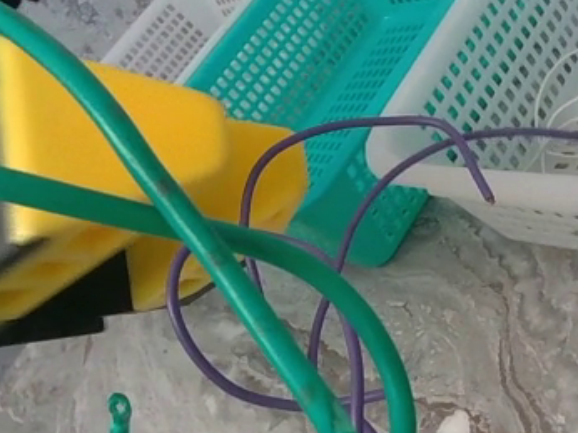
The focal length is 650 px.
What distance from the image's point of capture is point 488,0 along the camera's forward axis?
0.399 m

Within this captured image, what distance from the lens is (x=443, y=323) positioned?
0.384m

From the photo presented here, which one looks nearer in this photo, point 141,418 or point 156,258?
point 156,258

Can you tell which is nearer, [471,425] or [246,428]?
[471,425]

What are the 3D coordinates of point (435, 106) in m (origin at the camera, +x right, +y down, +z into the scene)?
(0.085, -0.063, 0.376)

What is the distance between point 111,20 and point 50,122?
777 millimetres

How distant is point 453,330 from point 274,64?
0.341m

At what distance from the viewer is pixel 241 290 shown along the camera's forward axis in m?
0.068

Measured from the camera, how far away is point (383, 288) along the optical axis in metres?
0.436

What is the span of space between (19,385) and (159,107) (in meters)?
0.626

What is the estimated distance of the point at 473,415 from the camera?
1.085ft

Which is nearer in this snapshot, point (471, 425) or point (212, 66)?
point (471, 425)

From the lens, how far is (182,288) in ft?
0.588

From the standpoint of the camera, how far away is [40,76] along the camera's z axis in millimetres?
113

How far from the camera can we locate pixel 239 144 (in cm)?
15.4

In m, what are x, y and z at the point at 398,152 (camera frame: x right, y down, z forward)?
(0.059, -0.034, 0.351)

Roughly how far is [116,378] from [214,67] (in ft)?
0.917
